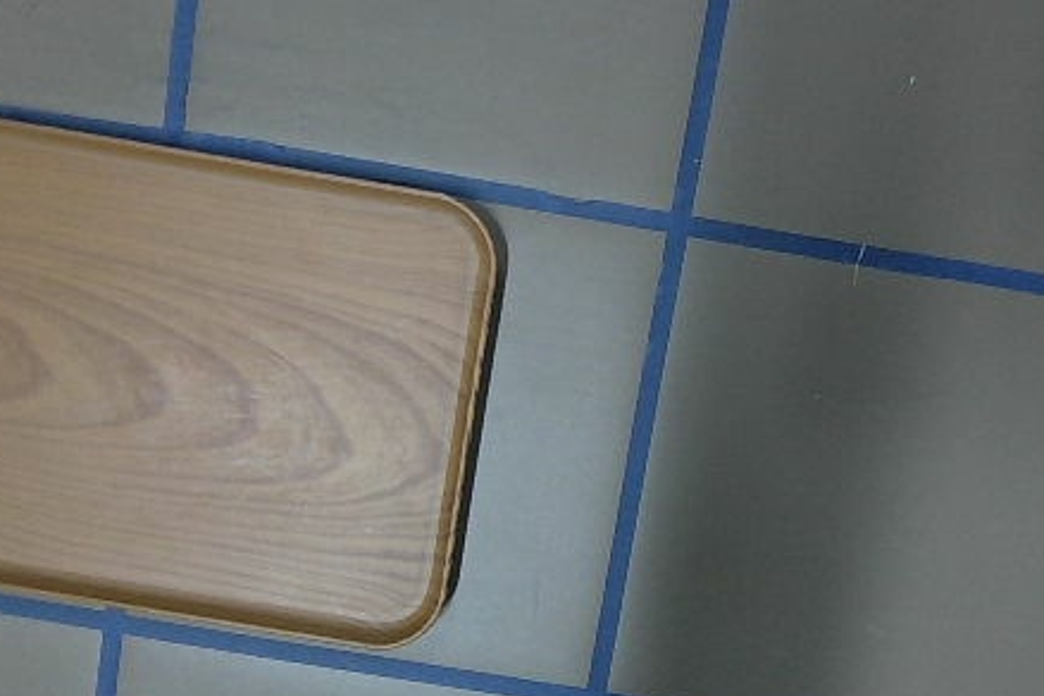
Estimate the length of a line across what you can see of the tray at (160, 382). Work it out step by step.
Real span ≈ 22.1 cm
Edge pixels: (112, 601), (187, 154)
Span in the image = √((187 − 112)² + (601 − 154)²) = 453 px
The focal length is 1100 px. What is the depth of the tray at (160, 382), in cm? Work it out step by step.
Distance from the camera = focal length × real span ÷ span in the image = 1100 × 22.1 ÷ 453 = 53.7 cm
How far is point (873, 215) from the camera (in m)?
0.53
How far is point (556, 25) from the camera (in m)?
0.51
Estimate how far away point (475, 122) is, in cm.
52.0
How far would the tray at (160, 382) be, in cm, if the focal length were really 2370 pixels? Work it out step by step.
Distance from the camera = focal length × real span ÷ span in the image = 2370 × 22.1 ÷ 453 = 115.6 cm
